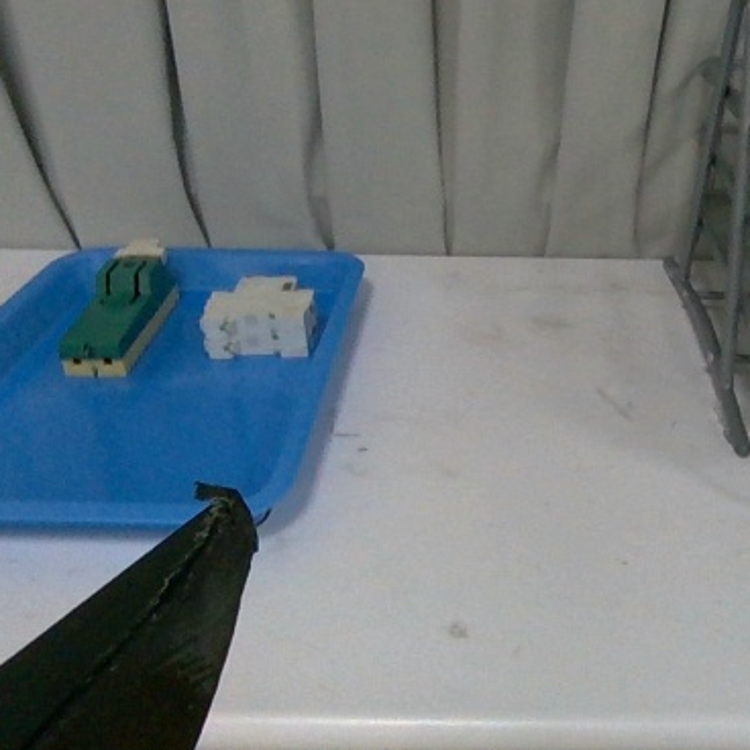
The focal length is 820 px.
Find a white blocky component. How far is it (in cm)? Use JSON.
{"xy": [265, 314], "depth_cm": 60.3}
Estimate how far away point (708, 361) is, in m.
0.623
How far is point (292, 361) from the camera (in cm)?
61.6
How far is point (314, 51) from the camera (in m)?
0.663
